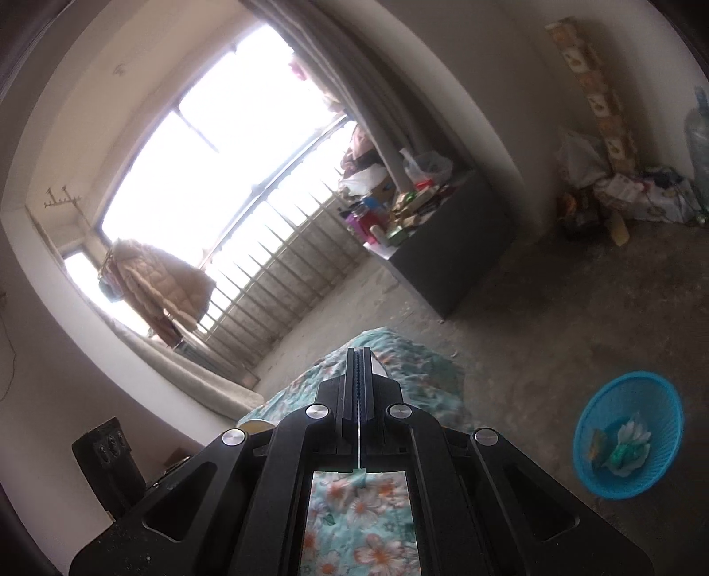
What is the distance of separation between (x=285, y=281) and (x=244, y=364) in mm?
962

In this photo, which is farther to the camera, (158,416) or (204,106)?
(204,106)

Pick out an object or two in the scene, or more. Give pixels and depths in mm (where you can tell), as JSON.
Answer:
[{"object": "railing", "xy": [283, 265], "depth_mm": 2323}, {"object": "wide window", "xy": [212, 146]}, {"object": "padded coat", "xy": [155, 288], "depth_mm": 1613}, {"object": "floor", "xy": [531, 319], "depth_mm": 836}]

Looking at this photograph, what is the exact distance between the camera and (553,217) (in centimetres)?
100.1

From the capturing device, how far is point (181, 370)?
1.367m

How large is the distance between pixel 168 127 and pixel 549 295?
3069 millimetres

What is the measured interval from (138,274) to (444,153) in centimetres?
215.0

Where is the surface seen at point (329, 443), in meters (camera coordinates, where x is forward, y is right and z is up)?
(0.075, -0.010, -0.047)

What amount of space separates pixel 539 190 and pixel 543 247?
25.0 cm

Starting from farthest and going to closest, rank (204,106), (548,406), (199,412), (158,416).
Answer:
(204,106)
(199,412)
(158,416)
(548,406)

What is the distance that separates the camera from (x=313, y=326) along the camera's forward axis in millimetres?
2190

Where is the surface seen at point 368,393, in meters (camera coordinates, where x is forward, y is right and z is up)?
(0.091, 0.002, -0.036)

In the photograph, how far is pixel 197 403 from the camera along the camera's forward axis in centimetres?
135.3

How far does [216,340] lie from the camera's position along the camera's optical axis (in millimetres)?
2443

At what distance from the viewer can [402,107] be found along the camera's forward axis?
1053 millimetres

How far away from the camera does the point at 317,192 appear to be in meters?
2.150

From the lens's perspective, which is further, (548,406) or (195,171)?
(195,171)

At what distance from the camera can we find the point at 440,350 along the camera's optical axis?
3.521ft
